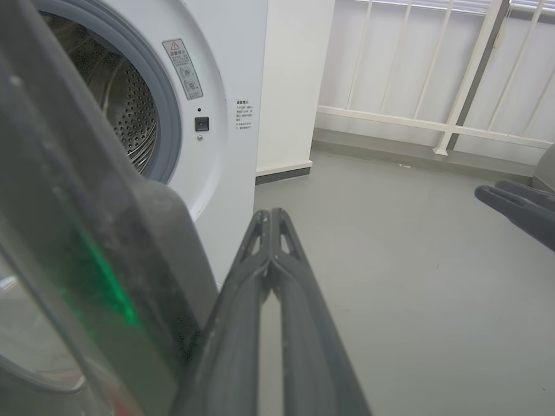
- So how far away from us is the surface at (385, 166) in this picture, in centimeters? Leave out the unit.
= 169.8
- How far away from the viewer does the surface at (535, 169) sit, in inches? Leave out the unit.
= 67.6
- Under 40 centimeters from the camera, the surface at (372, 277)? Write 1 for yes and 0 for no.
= 0
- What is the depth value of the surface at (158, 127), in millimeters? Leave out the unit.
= 429
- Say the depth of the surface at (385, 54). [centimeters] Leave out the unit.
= 165.6
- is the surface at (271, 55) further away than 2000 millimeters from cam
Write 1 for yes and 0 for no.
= 0
